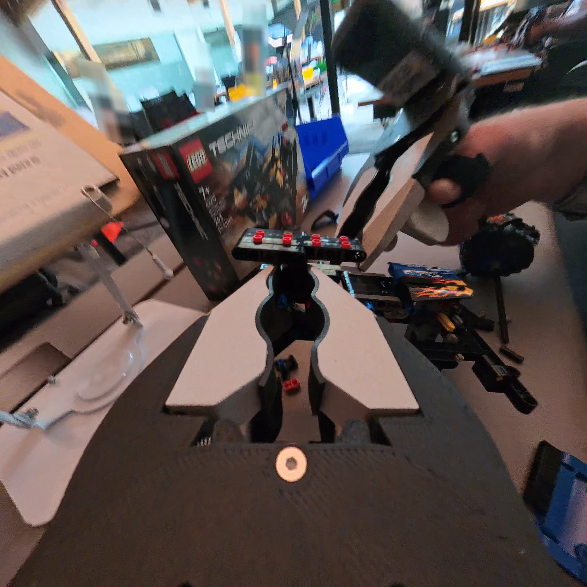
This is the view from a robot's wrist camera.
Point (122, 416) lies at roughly 6.1 centimetres from the camera.
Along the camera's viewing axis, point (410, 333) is 15.2 centimetres out.
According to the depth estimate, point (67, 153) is 22.1 centimetres from the camera.
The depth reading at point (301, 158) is 42.0 centimetres.
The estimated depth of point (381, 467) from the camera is 4.9 centimetres.
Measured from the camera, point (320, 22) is 406.2 centimetres away.
